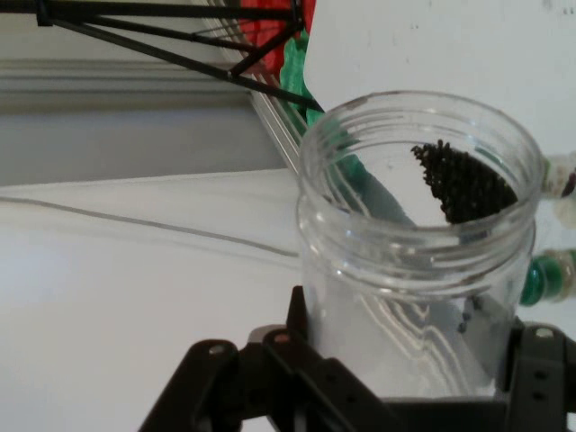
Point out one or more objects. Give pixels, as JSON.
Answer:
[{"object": "jar", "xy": [418, 243]}]

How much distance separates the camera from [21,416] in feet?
2.017

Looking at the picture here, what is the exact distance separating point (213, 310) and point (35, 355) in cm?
23.3

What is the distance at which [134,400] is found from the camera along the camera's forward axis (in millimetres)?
657

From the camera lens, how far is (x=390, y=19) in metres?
0.685

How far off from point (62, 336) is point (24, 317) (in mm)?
59

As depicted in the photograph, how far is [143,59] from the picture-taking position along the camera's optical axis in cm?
118.7

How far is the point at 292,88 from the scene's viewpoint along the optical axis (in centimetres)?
110.9

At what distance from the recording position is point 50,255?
0.804 metres

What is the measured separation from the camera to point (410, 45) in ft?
2.138

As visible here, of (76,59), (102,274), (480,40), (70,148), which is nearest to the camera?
(480,40)

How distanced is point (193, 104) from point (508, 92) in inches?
32.24

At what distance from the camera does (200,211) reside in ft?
3.098

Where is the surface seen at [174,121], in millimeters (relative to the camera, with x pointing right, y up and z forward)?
(-239, 202, 1151)

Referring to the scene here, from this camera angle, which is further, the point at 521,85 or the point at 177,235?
the point at 177,235

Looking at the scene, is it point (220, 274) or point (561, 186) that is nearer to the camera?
point (561, 186)

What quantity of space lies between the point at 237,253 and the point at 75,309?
257mm

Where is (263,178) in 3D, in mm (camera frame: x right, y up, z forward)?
(-48, 73, 1052)
